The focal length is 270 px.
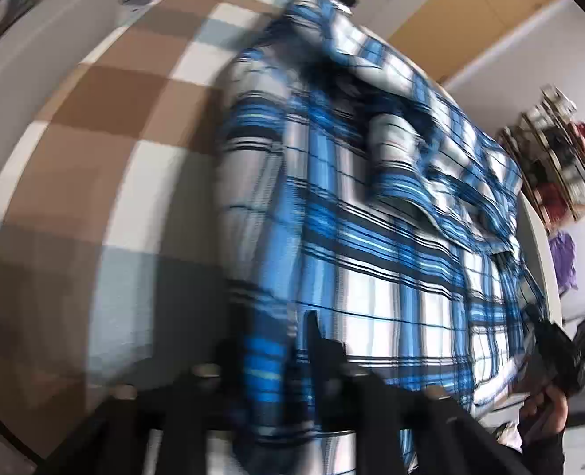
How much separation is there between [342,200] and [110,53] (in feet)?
0.709

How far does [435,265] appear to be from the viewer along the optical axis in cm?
22.1

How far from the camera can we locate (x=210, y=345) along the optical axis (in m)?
0.116

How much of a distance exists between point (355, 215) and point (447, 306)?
12.4cm

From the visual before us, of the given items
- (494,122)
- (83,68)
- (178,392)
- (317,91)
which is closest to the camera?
(178,392)

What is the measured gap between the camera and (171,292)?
0.115 m

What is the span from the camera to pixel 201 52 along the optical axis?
0.608 ft

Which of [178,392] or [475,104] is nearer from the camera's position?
[178,392]

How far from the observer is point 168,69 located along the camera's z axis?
161 millimetres

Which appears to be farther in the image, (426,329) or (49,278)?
(426,329)

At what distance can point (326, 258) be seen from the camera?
0.163 m

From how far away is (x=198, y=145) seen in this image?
0.151 metres

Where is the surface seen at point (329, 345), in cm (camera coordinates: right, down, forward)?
(1.4, 4.1, 9.8)

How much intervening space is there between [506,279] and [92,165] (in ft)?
1.610

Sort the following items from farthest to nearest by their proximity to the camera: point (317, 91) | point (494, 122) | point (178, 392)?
1. point (494, 122)
2. point (317, 91)
3. point (178, 392)

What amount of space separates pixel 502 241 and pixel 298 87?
318 millimetres

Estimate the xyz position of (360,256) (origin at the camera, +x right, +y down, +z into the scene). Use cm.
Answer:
(4.5, 1.3, 17.8)

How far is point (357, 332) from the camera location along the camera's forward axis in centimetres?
15.6

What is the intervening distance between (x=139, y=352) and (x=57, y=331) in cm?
4.0

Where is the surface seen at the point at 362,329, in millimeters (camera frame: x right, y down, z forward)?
(43, 56, 159)

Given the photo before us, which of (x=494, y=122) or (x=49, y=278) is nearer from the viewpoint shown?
(x=49, y=278)

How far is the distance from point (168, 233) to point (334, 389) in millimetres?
101

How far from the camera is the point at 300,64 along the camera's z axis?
0.214 metres
